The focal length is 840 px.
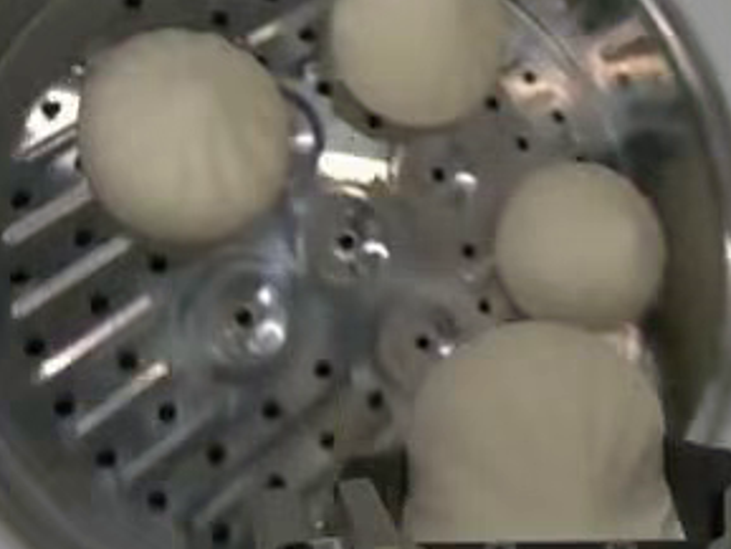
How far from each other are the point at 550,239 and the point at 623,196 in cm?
3.9

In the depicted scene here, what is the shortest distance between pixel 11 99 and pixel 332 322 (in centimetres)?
14.2

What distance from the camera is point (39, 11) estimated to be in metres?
0.330

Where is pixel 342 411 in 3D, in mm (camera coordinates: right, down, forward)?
(-8, 53, 330)

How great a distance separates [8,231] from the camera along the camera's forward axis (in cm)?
31.9

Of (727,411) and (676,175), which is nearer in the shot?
(727,411)

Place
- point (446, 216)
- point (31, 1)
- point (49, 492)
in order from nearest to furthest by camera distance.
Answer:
point (49, 492) → point (31, 1) → point (446, 216)

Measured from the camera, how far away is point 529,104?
37.1cm

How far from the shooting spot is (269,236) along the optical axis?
33.8cm

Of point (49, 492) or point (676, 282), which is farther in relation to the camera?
point (676, 282)

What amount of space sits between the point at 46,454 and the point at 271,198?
0.382ft

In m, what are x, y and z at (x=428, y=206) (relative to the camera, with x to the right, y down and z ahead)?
(0.028, -0.029, 0.354)

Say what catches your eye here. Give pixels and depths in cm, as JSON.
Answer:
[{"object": "steamer floor", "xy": [115, 375], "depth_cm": 31.6}]

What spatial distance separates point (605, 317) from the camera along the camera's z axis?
34.0 centimetres

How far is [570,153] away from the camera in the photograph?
1.219ft

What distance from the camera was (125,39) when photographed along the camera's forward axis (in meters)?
0.344

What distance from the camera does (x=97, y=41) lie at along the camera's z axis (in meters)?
0.341

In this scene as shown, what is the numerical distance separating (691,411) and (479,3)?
18.4 centimetres
